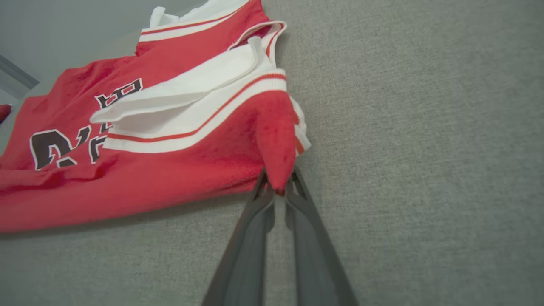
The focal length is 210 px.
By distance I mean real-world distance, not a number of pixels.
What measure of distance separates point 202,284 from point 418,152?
5.55 inches

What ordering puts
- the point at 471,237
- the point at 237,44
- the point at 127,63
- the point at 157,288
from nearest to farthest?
the point at 471,237
the point at 157,288
the point at 237,44
the point at 127,63

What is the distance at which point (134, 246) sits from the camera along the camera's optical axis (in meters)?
0.141

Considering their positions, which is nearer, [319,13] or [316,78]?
[316,78]

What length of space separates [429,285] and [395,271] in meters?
0.014

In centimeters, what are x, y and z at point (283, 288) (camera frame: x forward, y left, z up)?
(10.6, -0.5, -7.0)

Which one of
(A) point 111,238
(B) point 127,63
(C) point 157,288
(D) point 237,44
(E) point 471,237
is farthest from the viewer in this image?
(B) point 127,63

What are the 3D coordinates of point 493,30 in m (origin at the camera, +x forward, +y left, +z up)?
(0.132, -0.148, 0.082)

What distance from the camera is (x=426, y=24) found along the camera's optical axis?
0.150 meters

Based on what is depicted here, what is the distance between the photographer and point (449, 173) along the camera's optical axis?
0.103m

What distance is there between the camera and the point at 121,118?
0.144m

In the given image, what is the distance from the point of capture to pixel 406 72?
135mm

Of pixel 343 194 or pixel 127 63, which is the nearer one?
pixel 343 194

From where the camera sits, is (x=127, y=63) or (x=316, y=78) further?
(x=127, y=63)

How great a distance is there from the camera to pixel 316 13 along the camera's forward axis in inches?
7.75

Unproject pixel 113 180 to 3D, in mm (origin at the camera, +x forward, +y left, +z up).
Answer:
(150, 116, -21)

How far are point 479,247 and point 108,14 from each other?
3.072ft

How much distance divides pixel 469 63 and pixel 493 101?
0.031m

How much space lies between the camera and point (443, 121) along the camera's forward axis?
11.4 centimetres

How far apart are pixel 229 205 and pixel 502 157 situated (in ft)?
0.478

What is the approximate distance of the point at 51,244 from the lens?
0.550ft

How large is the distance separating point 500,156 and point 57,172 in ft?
0.996

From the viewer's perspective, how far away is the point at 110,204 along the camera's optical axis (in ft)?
0.470
